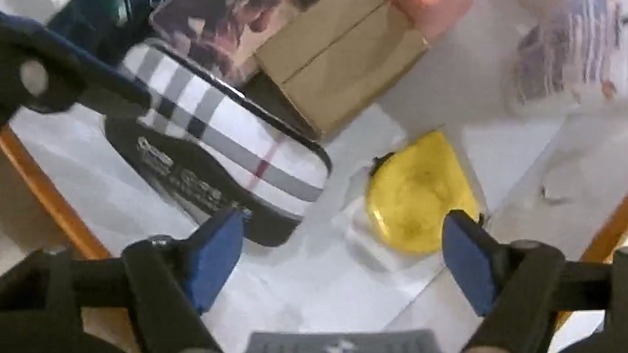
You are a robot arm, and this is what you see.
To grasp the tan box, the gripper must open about 0.058 m.
